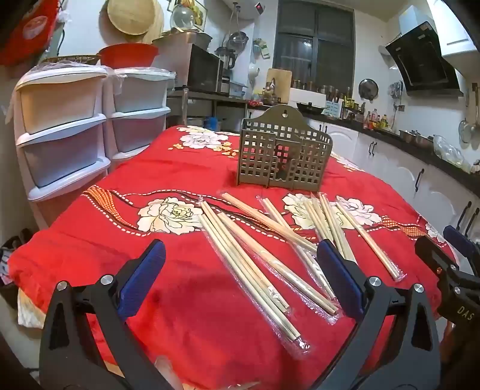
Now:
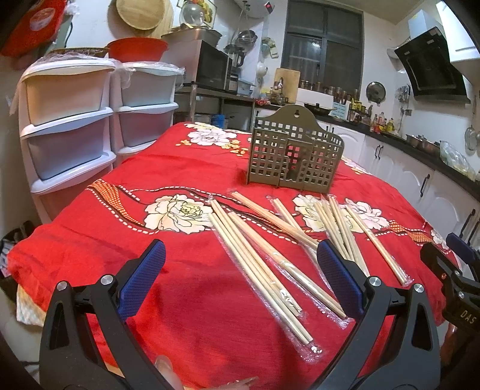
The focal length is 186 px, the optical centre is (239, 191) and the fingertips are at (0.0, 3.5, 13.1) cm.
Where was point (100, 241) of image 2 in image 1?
[96, 245]
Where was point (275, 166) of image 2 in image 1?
[264, 166]
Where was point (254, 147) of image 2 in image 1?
[244, 148]
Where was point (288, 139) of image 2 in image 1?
[276, 140]
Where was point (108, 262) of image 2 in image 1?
[104, 264]
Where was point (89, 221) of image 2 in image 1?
[85, 225]
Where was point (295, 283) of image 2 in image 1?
[283, 281]
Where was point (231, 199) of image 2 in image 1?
[221, 200]
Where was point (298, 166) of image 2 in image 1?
[288, 166]
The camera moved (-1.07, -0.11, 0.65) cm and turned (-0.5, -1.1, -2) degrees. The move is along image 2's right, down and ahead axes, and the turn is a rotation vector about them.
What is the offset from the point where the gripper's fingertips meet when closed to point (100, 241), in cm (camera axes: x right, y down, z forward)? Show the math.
Same point in image 1: (96, 245)
Lens distortion: too large to triangulate
Depth by eye ≈ 16.1 cm
Right of the camera ≈ -15.8 cm
Down from the camera ≈ 5.7 cm
From the fingertips = (right, down, depth) − fingertips = (-15.8, 5.7, 16.1) − (0.0, 3.5, 13.1) = (-15.8, 2.2, 3.0) cm
Is that point where the fingertips would close? no
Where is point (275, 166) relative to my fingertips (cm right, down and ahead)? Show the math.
Same point in image 1: (264, 166)
Lens distortion: small
With the camera's turn undone = (264, 166) rotated by (0.5, 1.1, 2) degrees = (269, 165)
Shift in x = 269 − 275 = -6 px, too small to triangulate
Depth by eye ≈ 34.2 cm
Right of the camera ≈ 6.7 cm
Down from the camera ≈ -4.8 cm
From the fingertips = (right, down, depth) − fingertips = (6.7, -4.8, 34.2) − (0.0, 3.5, 13.1) = (6.7, -8.3, 21.1) cm
Is that point where the fingertips would close? no
